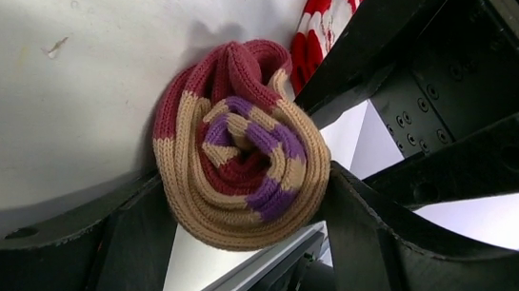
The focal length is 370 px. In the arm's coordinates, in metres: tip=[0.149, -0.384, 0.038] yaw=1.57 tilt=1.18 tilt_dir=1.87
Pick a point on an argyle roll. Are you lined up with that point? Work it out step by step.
Argyle roll: at (244, 158)
Where the gripper would land if it went straight down: (191, 149)
Offset right in the picture: about -0.014 m (as if seen from straight overhead; perspective puts the point's pixel right of the landing spot)
Offset up in the picture: about 0.017 m (as if seen from straight overhead; perspective puts the point's pixel below the landing spot)
Picture right, in the arm's axes = (cos(yaw), sin(yaw)) = (cos(1.57), sin(1.57)) = (0.001, 1.000)
Picture up, in the arm's axes = (-sin(yaw), cos(yaw)) = (-1.000, 0.001)
Move = offset right * picture right + offset up * picture up = -0.014 * (0.001, 1.000) + 0.017 * (-1.000, 0.001) = (-0.017, -0.014) m
Target = tip + move = (0.149, -0.384) + (-0.017, -0.014) = (0.132, -0.398) m
Distance to move = sqrt((-0.017)^2 + (-0.014)^2) = 0.022 m
Lined up (within 0.02 m)? 0.022 >= 0.02, so no
